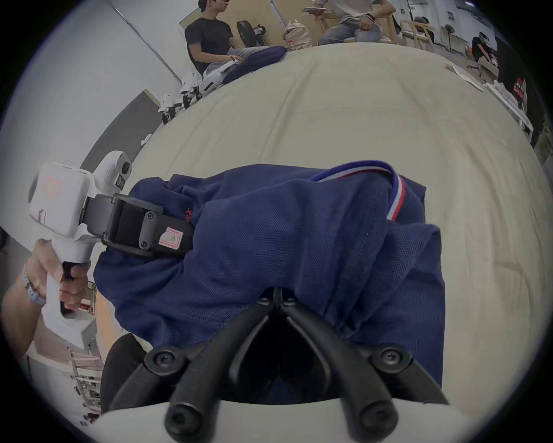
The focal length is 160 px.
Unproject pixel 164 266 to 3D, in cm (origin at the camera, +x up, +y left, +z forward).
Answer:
(-4.0, 10.1, 12.3)

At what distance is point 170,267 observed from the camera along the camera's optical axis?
124mm

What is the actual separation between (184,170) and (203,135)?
0.321 feet

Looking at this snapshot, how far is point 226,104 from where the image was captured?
34.1 cm

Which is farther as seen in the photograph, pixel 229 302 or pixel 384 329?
pixel 229 302

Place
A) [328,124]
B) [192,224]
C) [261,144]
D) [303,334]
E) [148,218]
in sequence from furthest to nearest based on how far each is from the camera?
[261,144] > [328,124] > [192,224] > [148,218] > [303,334]

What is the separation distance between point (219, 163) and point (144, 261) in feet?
0.51

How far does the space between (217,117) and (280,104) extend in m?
0.18

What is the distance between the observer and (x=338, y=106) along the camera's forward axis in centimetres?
17.1

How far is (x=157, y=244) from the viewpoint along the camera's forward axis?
0.366 feet

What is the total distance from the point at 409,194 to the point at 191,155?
1.097ft

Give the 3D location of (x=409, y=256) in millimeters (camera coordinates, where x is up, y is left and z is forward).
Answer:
(-17, -64, 61)

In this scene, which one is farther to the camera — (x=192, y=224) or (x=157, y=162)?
(x=157, y=162)

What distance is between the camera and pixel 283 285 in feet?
0.30

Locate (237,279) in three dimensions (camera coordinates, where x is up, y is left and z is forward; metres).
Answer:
(-0.037, 0.025, 0.100)

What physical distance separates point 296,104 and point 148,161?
62.3cm

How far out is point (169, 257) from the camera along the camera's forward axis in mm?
126

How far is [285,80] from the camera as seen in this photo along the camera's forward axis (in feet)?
0.93

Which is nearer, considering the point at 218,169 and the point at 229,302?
the point at 229,302

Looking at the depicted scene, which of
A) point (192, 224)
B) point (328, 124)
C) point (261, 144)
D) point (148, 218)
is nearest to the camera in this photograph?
point (148, 218)

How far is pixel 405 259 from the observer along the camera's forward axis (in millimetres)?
61

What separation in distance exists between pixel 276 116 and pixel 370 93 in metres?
0.15

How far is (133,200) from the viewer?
0.344 feet
